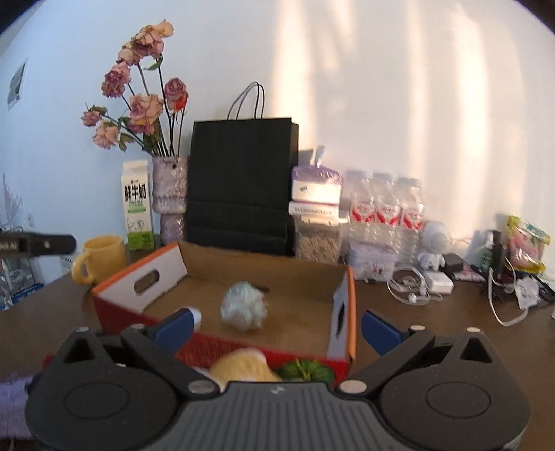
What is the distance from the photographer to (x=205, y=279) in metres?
0.497

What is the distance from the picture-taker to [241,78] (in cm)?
58.7

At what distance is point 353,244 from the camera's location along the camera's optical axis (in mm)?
569

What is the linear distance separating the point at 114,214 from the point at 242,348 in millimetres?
869

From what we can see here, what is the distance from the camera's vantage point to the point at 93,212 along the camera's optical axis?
2.814 feet

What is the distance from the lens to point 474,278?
538 mm

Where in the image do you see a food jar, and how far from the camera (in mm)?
(317, 239), 561 mm

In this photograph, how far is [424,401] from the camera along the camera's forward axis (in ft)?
0.150

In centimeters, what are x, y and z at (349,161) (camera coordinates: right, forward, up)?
(17.6, 60.4, 22.4)

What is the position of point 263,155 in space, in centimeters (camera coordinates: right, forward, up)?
(-3.3, 53.3, 20.5)

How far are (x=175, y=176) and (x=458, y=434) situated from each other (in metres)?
0.677

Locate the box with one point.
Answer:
(278, 272)

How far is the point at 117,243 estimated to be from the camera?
0.450m

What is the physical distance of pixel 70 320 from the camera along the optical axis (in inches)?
12.42

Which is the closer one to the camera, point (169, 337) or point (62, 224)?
point (169, 337)

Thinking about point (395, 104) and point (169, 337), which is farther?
point (395, 104)

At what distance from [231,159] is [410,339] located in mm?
559

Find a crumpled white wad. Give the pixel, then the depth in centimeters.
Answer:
(243, 309), 33.7 centimeters

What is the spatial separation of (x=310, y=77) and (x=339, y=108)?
112 millimetres

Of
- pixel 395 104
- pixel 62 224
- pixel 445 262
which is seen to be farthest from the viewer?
pixel 62 224
